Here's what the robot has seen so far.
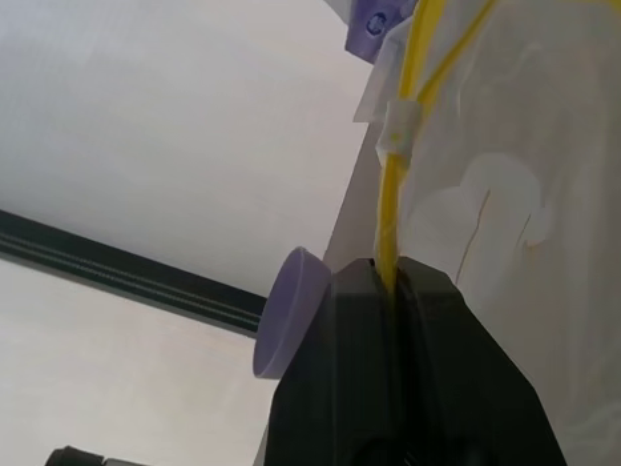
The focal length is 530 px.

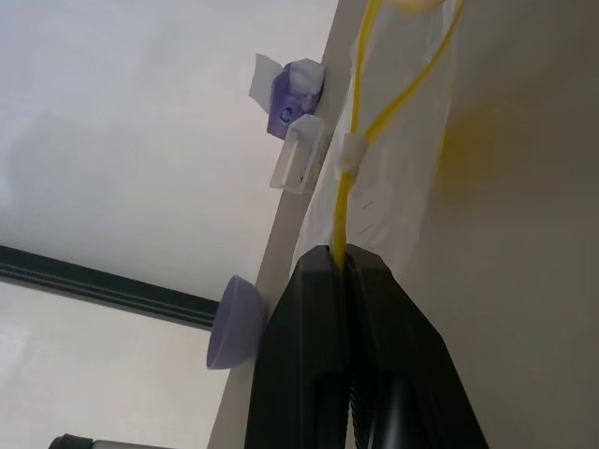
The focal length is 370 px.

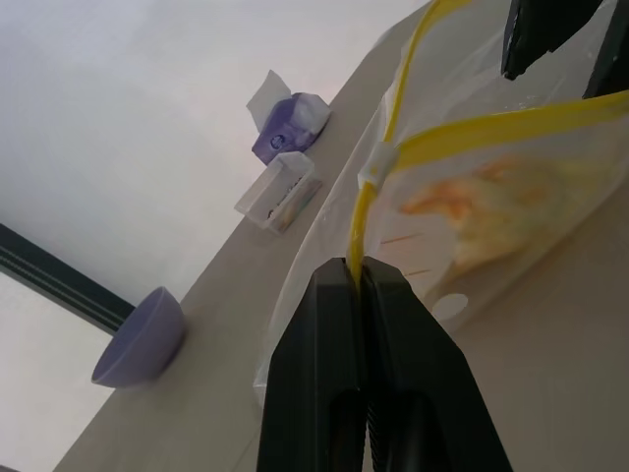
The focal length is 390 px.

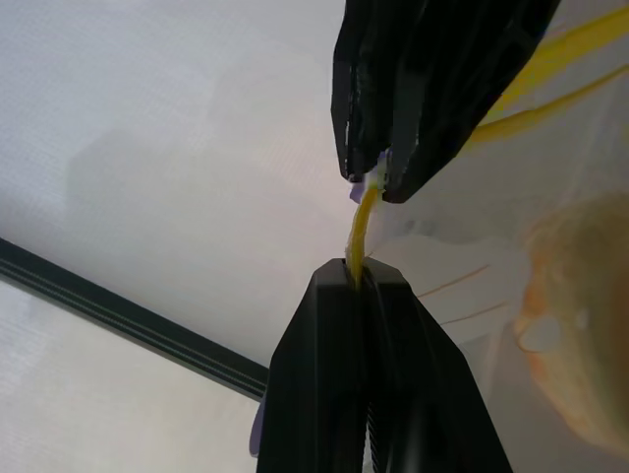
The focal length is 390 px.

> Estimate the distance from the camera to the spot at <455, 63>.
About 7.4 centimetres
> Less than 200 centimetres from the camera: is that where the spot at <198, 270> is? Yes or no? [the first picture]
Yes
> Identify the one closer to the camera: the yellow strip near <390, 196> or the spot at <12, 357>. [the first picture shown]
The yellow strip near <390, 196>
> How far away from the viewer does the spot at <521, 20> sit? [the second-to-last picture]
About 14.5 centimetres
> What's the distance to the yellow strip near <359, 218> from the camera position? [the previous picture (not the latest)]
About 9.2 centimetres
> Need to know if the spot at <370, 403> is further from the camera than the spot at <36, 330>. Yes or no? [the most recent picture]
No
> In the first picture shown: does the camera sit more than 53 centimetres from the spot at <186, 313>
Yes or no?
Yes
